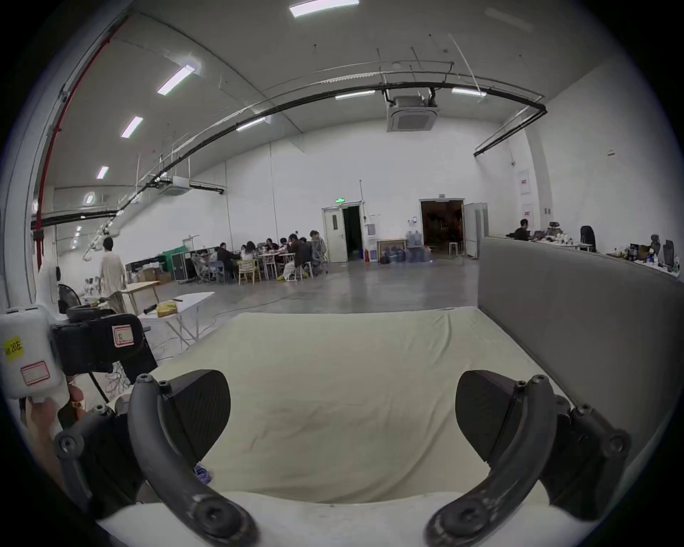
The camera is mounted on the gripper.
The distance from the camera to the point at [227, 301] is 389 centimeters.
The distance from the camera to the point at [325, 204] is 712 centimeters.
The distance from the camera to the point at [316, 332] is 125 centimeters.
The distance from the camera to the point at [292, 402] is 66 centimeters.
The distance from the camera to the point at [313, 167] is 688 centimeters.
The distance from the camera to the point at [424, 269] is 525 centimeters.
